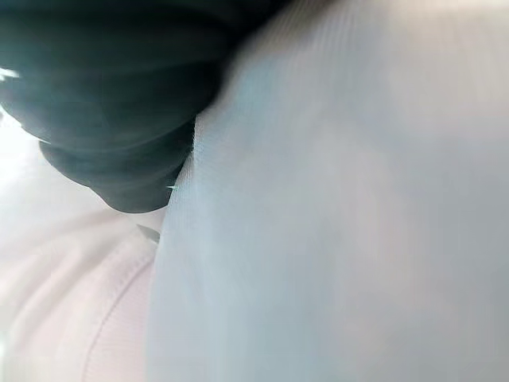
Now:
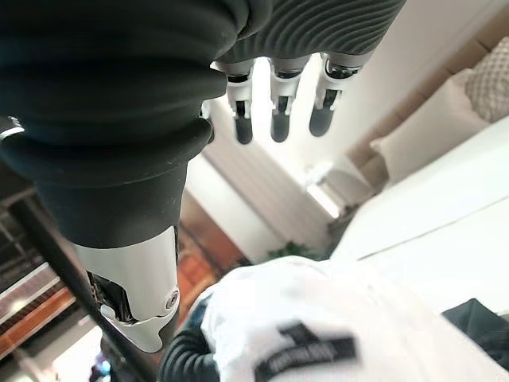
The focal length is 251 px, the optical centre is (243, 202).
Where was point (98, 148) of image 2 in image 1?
moved
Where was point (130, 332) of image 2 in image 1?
moved
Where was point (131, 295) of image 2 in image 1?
moved
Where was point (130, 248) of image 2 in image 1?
moved
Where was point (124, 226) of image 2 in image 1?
on the gripper
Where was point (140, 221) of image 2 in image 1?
on the gripper
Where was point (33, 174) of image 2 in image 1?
on the gripper
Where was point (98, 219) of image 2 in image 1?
on the gripper
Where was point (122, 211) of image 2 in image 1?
on the gripper
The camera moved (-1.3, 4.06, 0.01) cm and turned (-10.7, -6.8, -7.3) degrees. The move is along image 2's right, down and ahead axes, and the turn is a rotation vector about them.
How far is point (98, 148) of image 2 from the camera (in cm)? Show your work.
In image 1: it moved, so can't triangulate
Depth by eye ≈ 5.0 cm
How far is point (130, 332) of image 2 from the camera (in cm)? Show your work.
In image 1: it moved, so can't triangulate
Depth by eye ≈ 8.4 cm
